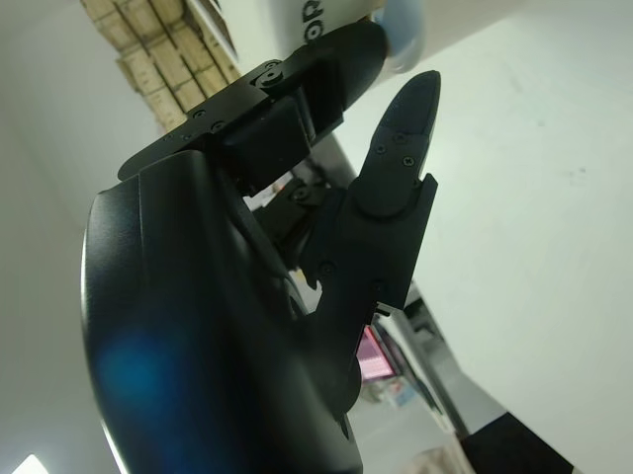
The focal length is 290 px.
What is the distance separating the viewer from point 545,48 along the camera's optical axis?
6.00 inches

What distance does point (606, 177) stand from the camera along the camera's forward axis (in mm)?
165

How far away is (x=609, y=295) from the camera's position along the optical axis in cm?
21.0

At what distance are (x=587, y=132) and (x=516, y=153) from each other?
5.7cm

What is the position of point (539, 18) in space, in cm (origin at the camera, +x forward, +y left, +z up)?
(14.6, -11.8, 10.8)

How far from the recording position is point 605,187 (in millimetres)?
169

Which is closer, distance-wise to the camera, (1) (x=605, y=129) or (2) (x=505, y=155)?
(1) (x=605, y=129)

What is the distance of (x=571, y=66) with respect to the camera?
146 millimetres

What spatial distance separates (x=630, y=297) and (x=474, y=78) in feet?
0.611

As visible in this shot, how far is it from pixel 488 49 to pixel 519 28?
0.027m

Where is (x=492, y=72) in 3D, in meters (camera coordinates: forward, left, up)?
(0.193, -0.121, 0.104)

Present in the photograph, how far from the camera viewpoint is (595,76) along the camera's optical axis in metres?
0.139

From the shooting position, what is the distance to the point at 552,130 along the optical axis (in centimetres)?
18.0

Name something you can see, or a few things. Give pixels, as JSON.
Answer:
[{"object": "knob", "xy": [400, 23]}]

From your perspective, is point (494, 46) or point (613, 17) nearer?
point (613, 17)

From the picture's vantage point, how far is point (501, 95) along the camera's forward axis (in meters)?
0.198
